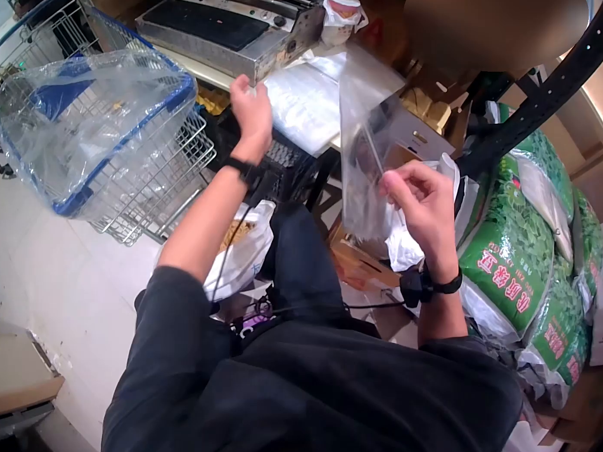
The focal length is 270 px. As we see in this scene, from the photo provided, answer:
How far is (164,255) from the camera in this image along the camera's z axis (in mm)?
334

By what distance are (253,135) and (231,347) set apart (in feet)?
1.589

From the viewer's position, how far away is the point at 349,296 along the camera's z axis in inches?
50.11

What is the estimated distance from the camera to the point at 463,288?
2.190 ft

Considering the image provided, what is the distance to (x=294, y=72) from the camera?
586mm

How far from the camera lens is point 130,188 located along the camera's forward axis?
479 millimetres

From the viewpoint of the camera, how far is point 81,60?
1.301 ft

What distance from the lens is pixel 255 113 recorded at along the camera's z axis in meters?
0.395

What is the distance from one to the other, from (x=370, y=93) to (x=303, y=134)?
23.6 centimetres

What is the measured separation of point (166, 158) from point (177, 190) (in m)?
0.159

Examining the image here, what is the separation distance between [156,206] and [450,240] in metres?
0.677

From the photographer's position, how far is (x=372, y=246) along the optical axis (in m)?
0.907

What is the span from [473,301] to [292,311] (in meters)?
0.548

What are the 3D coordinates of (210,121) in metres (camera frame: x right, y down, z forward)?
(-0.302, -0.359, 0.820)

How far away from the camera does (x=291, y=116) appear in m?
0.552

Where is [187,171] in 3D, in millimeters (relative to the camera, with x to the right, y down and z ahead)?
(-305, -148, 661)

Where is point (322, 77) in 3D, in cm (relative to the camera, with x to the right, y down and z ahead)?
(6.3, -36.8, 58.9)
